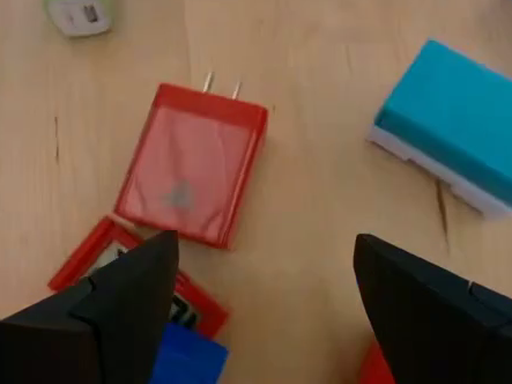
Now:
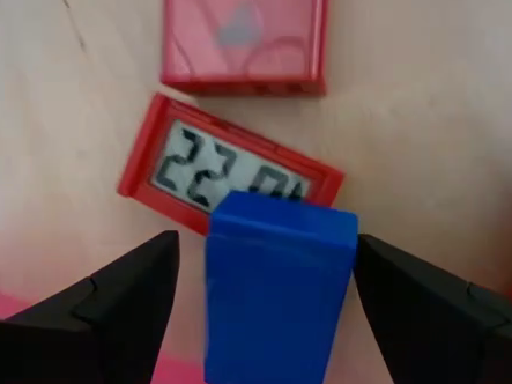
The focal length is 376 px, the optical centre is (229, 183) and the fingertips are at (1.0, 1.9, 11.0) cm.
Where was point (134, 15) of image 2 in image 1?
[108, 151]
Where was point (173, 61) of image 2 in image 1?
[128, 200]
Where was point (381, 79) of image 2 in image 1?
[270, 250]
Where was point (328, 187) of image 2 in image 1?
[214, 322]
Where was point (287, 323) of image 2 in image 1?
out of view
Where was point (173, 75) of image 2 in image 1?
[125, 210]
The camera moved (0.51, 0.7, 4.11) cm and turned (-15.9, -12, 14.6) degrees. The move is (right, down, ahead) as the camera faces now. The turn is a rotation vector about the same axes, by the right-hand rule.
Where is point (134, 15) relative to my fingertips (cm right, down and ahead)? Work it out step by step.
Match in image 1: (108, 151)
Lens distortion: small
With the camera's turn undone = (108, 151) rotated by (15.9, 12, -14.6) degrees = (169, 68)
Shift in y = 68 - 15 = 53 px
Pixels from centre = 68 - 183 = -115 px
Depth = (focal length * move down - pixels from centre * move ahead) / shift = (376 * 0.7 - (-115) * 4.11) / 53 = (263.2 - (-472.65)) / 53 = 735.85 / 53 = 13.9 cm
Right of the camera = (x - centre x) * depth / focal length = (134 - 229) * 13.9 / 376 = -3.5 cm
Down from the camera = (y - centre y) * depth / focal length = (15 - 183) * 13.9 / 376 = -6.2 cm
Offset = (right, down, depth) - fingertips = (-3.5, -6.2, 13.9) - (1.0, 1.9, 11.0) = (-4.5, -8.1, 2.9) cm
Would closing now pinch that exact spot? no
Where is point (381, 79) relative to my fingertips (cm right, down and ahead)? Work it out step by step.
Match in image 1: (270, 250)
Lens distortion: small
With the camera's turn undone = (270, 250) rotated by (15.9, 12, -14.6) degrees = (355, 123)
Shift in y = 123 - 79 = 44 px
Pixels from centre = 123 - 183 = -60 px
Depth = (focal length * move down - pixels from centre * move ahead) / shift = (376 * 0.7 - (-60) * 4.11) / 44 = (263.2 - (-246.6)) / 44 = 509.8 / 44 = 11.6 cm
Right of the camera = (x - centre x) * depth / focal length = (381 - 229) * 11.6 / 376 = 4.7 cm
Down from the camera = (y - centre y) * depth / focal length = (79 - 183) * 11.6 / 376 = -3.2 cm
Offset = (right, down, depth) - fingertips = (4.7, -3.2, 11.6) - (1.0, 1.9, 11.0) = (3.7, -5.1, 0.6) cm
Would closing now pinch that exact spot? no
